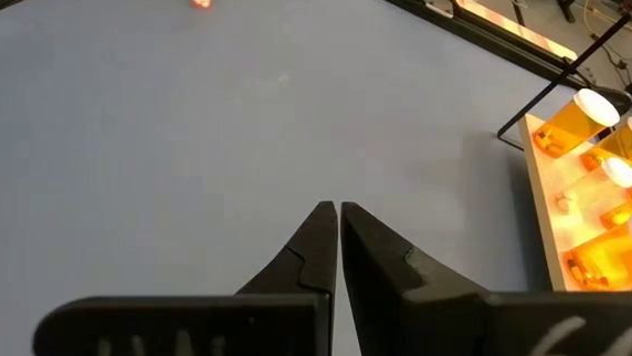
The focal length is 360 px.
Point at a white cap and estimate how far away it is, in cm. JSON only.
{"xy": [596, 106], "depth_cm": 35.2}
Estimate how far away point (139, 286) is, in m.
0.223
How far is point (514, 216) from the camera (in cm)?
37.8
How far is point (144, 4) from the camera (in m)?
0.384
